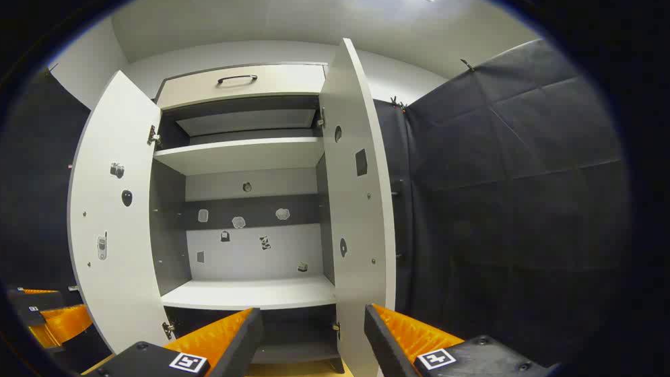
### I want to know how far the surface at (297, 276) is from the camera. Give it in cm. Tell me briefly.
Roughly 68 cm.

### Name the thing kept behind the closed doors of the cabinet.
The cabinet doors are open.

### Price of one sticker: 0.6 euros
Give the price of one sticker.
0.6 euros

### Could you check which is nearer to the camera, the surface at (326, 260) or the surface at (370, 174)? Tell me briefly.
The surface at (370, 174) is closer.

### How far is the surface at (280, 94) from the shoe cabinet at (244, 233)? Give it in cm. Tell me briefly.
Straight line: 54 cm.

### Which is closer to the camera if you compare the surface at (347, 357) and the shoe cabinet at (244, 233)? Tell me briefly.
It looks like the surface at (347, 357) is nearer.

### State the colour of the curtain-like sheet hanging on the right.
Black

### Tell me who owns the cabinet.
The photo can't show who owns the cabinet.

